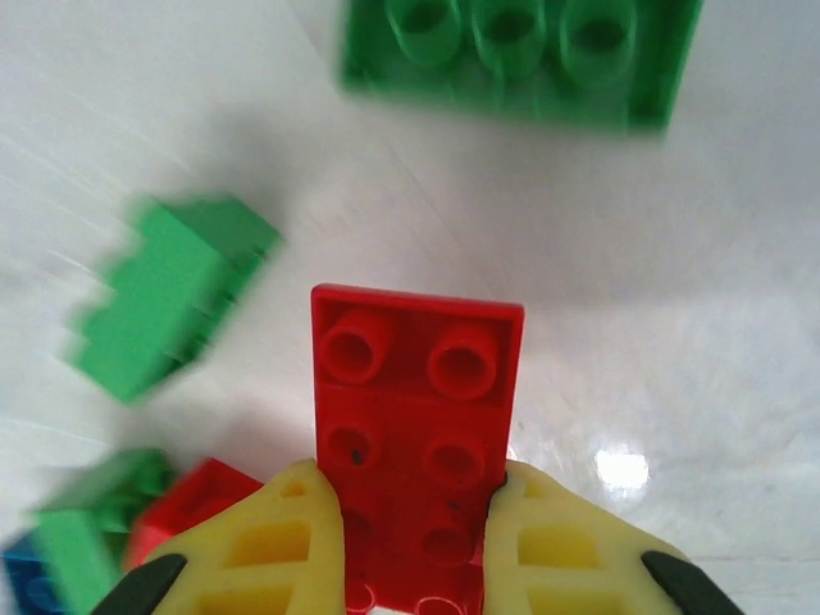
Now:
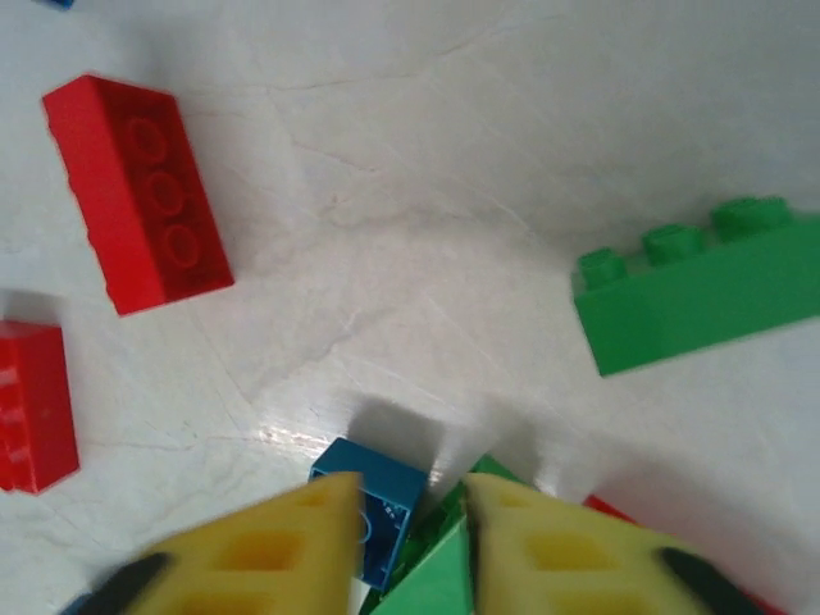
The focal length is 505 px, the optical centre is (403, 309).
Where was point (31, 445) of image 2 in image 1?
out of view
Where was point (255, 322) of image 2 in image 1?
out of view
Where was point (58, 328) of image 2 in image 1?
out of view
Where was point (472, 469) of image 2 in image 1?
[137, 495]
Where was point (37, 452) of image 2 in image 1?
out of view
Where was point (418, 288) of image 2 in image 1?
[32, 346]
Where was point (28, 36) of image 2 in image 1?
out of view
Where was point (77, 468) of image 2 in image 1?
out of view
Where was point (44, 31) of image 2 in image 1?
out of view
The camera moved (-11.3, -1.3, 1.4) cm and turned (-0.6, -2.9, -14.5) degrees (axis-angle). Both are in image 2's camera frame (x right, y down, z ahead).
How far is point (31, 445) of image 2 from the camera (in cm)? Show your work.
In image 1: out of view, so can't triangulate
Estimated depth ≈ 18.7 cm
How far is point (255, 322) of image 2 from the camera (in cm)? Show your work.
In image 1: out of view, so can't triangulate
Estimated depth ≈ 16.9 cm
